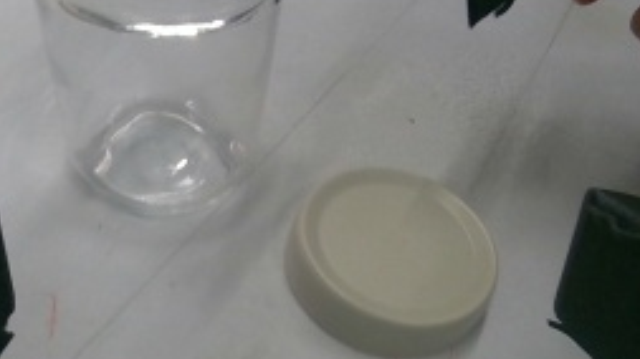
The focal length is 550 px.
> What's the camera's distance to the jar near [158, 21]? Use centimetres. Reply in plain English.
The camera is separated from the jar near [158, 21] by 17.8 centimetres.
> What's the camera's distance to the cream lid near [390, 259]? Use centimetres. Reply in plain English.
The camera is separated from the cream lid near [390, 259] by 21.5 centimetres.
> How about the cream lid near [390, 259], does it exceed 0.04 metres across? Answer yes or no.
Yes.
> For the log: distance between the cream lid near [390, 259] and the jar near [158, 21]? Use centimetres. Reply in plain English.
Going straight from the cream lid near [390, 259] to the jar near [158, 21] covers 12.1 centimetres.
